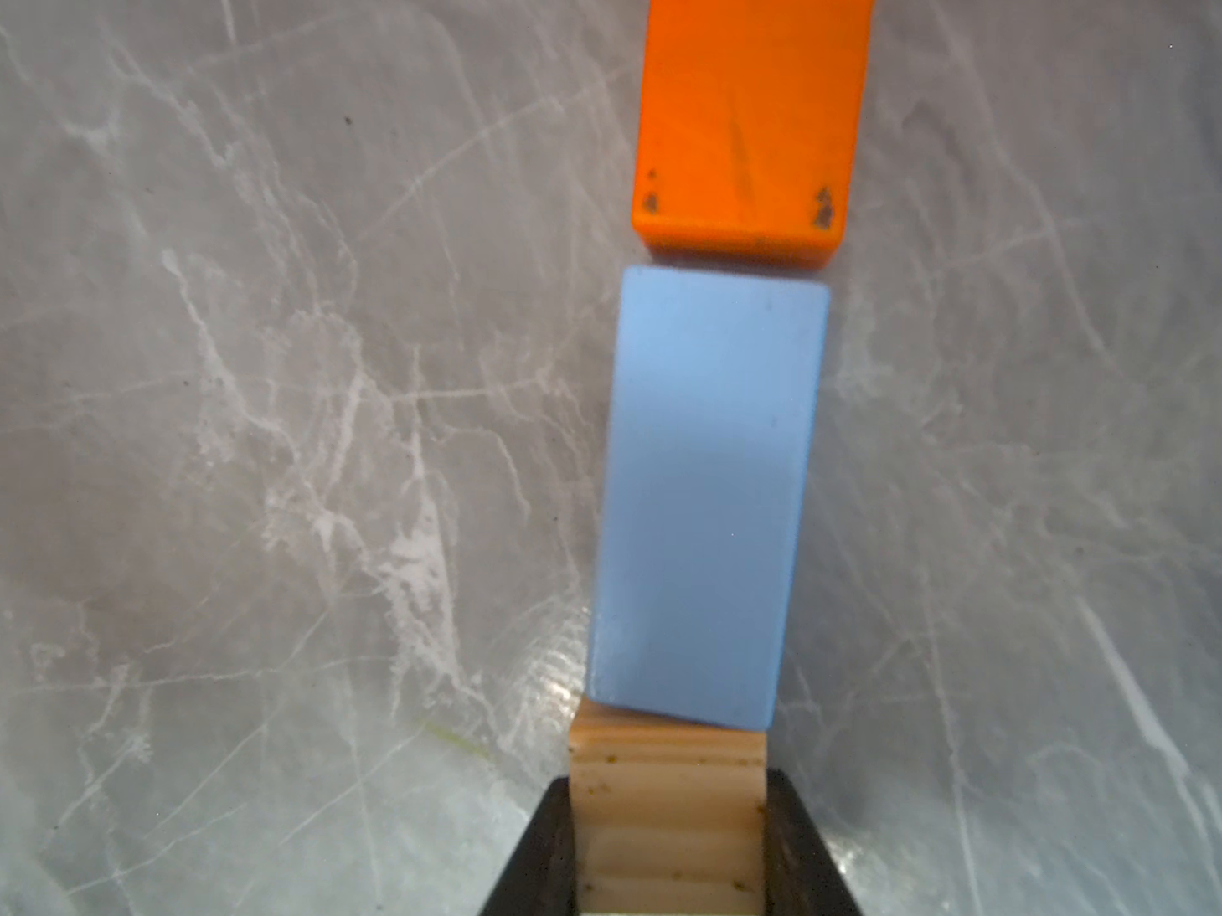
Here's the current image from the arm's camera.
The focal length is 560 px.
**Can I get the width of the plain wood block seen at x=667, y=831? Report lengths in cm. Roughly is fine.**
About 3 centimeters

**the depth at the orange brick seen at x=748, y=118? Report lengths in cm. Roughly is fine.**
About 7 centimeters

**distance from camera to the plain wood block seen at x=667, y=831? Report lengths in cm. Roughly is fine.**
About 8 centimeters

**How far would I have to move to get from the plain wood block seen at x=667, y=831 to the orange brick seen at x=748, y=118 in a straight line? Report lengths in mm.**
About 94 millimeters

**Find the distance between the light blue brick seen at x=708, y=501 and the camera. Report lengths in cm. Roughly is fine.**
About 8 centimeters

